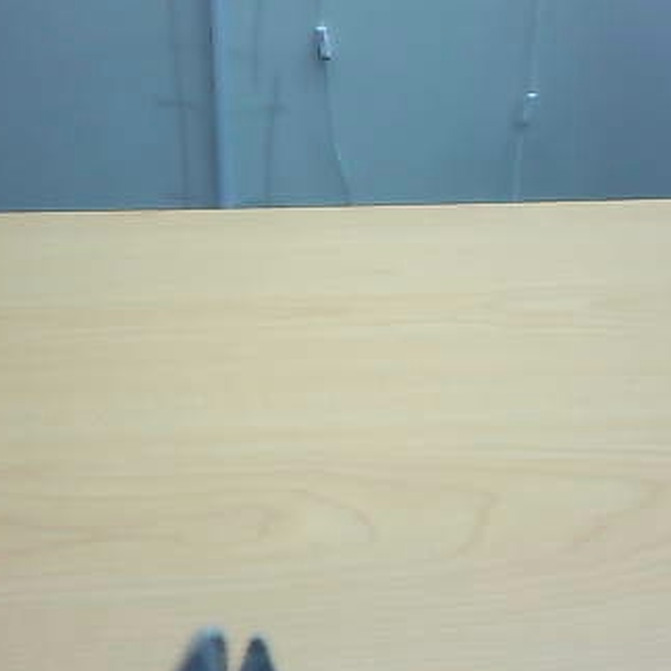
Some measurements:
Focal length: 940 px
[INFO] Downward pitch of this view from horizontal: 27°
